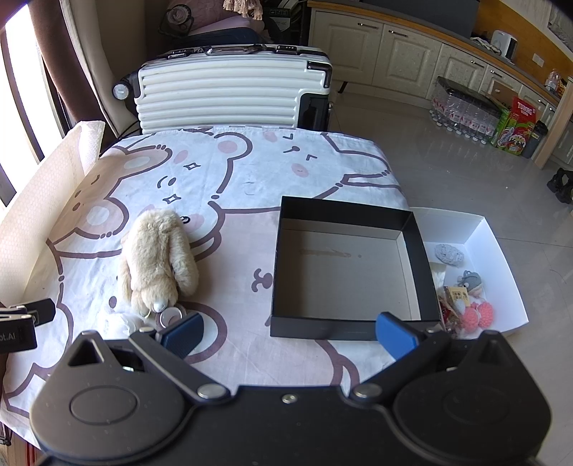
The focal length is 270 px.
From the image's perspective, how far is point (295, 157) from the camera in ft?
1.788

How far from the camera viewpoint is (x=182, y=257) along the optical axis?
1.039ft

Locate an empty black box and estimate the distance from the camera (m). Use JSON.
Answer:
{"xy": [347, 272], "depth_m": 0.383}

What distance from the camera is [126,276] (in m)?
0.300

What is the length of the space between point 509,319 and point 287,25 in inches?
53.55

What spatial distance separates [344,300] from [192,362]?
21.4 cm

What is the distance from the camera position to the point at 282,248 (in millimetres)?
393

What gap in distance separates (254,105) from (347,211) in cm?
37.9

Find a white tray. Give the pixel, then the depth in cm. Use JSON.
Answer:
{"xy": [501, 257], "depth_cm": 50.8}

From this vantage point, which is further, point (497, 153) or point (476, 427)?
point (497, 153)

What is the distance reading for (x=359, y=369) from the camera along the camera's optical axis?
0.302 meters

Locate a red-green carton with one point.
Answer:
(515, 122)

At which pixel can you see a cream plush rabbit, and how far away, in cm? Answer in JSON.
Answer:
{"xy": [158, 257], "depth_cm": 30.3}

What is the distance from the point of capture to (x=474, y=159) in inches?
40.30

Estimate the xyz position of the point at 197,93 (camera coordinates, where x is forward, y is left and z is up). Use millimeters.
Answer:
(525, 223, 369)

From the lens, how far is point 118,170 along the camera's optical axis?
1.661ft

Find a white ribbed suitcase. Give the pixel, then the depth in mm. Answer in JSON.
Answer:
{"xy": [229, 93], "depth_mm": 535}

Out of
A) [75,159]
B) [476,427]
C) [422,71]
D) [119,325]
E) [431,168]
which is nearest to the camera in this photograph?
[476,427]

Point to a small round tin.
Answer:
(172, 317)

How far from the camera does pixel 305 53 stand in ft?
1.741

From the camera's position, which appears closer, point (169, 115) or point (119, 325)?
point (119, 325)

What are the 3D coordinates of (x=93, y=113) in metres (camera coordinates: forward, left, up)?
(0.485, 0.517, 0.354)

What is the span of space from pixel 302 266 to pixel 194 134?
17.19 inches
